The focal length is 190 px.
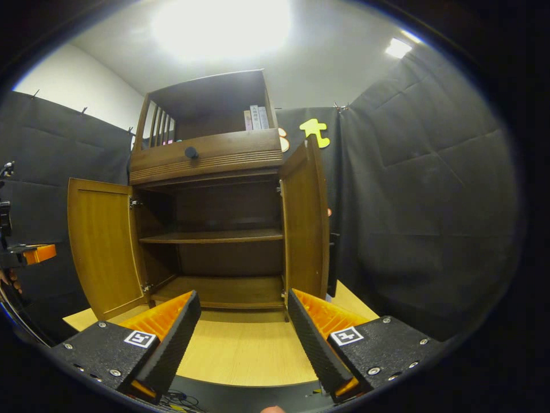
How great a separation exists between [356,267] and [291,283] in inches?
27.48

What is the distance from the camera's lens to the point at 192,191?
869mm

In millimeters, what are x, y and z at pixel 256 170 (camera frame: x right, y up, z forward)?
(-53, 127, 556)

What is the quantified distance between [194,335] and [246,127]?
3.338 ft

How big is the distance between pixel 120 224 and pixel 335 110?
1657 millimetres

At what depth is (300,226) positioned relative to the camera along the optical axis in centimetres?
39.7

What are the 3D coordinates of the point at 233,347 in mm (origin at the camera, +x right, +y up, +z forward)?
(-102, -493, 401)

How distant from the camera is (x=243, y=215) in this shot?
2.935 ft

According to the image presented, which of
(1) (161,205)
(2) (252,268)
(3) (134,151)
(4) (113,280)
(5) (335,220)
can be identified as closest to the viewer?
(4) (113,280)

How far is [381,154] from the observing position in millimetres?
844

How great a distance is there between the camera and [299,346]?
40.9 cm

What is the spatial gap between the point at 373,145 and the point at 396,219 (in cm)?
48.2

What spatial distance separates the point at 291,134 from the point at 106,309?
1.548 m

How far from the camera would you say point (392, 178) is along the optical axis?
0.781 meters

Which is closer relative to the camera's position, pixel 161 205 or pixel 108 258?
pixel 108 258

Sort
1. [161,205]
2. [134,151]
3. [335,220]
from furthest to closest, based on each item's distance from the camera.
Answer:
[335,220] → [161,205] → [134,151]

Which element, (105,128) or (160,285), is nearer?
(160,285)

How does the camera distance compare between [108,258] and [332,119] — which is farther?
[332,119]

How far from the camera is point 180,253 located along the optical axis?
34.36 inches

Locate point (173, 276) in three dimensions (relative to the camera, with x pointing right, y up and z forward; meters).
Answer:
(-0.499, -0.405, 0.769)

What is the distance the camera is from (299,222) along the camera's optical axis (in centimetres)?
40.0

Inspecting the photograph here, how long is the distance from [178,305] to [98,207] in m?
0.527

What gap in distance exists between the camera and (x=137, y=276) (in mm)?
494
